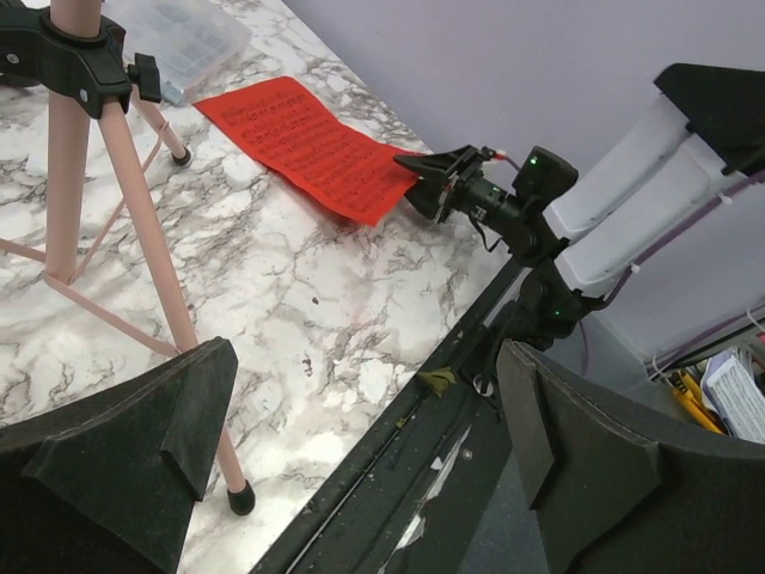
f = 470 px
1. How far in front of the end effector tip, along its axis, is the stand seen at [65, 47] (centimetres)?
Approximately 14.0 cm.
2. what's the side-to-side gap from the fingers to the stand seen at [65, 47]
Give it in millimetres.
140 mm to the left.
